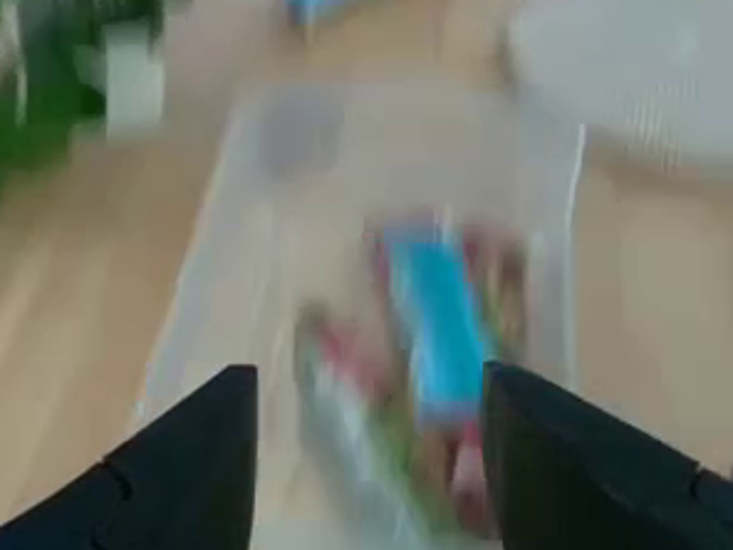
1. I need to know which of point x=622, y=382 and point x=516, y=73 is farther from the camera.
point x=516, y=73
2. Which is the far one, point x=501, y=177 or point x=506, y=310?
point x=501, y=177
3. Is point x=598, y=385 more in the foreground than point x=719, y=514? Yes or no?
no
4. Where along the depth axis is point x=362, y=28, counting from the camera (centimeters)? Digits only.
49.9
